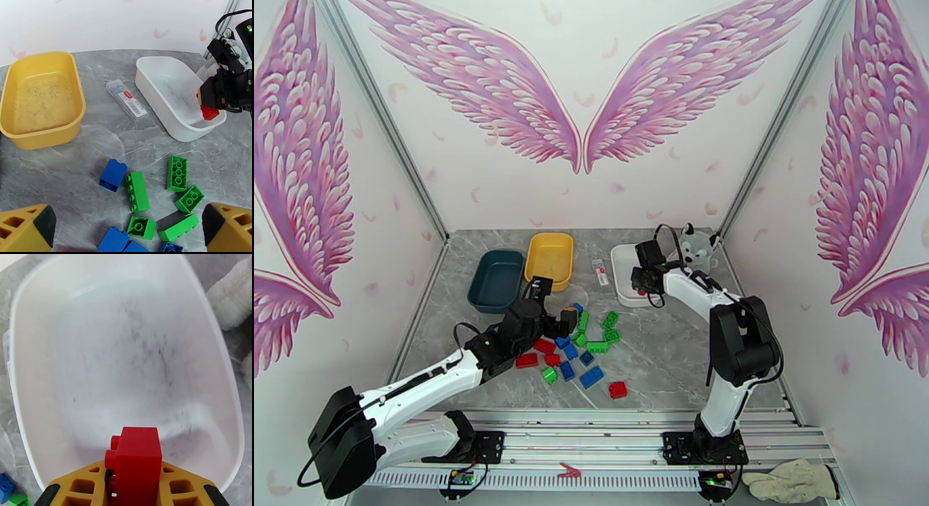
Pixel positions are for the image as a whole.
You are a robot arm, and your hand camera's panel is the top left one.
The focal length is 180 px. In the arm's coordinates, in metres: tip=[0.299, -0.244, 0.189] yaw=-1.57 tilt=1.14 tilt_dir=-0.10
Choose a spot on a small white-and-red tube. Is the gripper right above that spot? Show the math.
Small white-and-red tube: pixel (128, 99)
Going straight down, the gripper lands at: (107, 230)
Gap right in the picture ≈ 0.030 m
Gap up in the picture ≈ 0.269 m
Picture right, in the arm's axes = (cos(yaw), sin(yaw)) = (cos(-1.57), sin(-1.57)) = (0.001, -1.000)
Picture up, in the arm's axes = (-sin(yaw), cos(yaw)) = (1.000, 0.001)
Move = gap right × picture right + gap up × picture up = 0.030 × (0.001, -1.000) + 0.269 × (1.000, 0.001) = (0.269, -0.030) m
New position = tip + move = (0.299, -0.244) + (0.269, -0.030) = (0.568, -0.274) m
Distance to move = √(0.269² + (-0.030)²) = 0.271 m
Lined up (within 0.02 m)? 0.271 ≥ 0.02, so no
